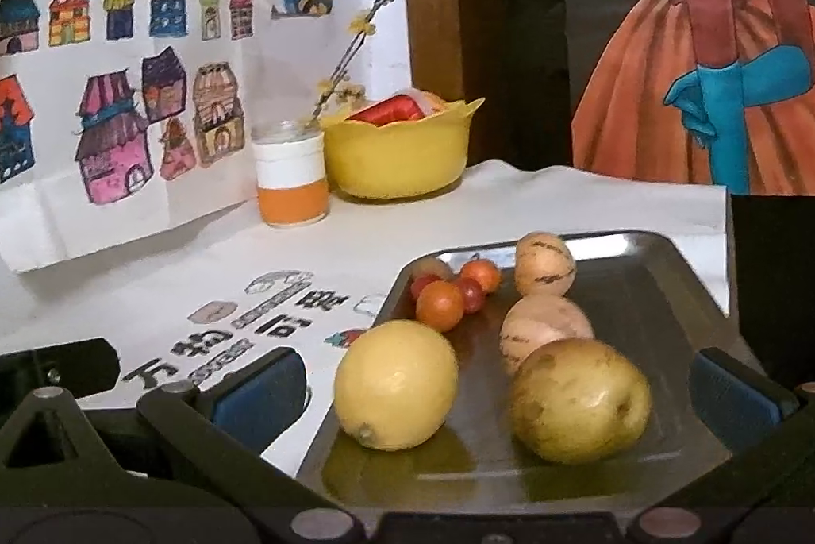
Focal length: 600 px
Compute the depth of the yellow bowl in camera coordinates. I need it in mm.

640

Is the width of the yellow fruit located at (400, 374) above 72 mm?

No.

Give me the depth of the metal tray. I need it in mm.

372

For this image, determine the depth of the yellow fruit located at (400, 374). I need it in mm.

236

